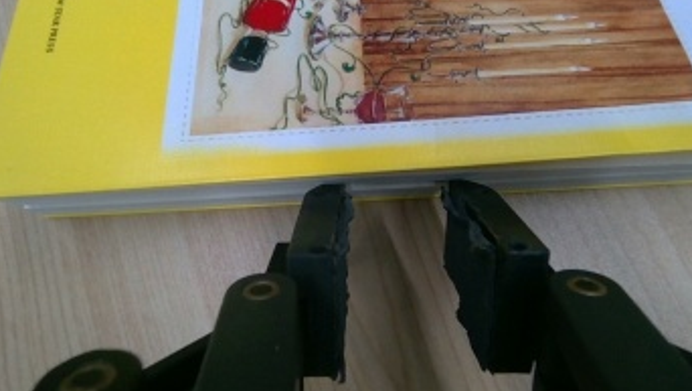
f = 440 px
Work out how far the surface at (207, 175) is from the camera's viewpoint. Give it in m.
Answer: around 0.089 m
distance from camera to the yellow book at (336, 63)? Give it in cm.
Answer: around 11.0 cm
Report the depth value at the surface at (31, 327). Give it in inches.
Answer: around 4.4 in
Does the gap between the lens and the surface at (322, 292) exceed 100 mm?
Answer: no
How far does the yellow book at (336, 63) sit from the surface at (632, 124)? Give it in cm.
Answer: around 6.8 cm
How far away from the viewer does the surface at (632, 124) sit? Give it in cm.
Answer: around 8.7 cm
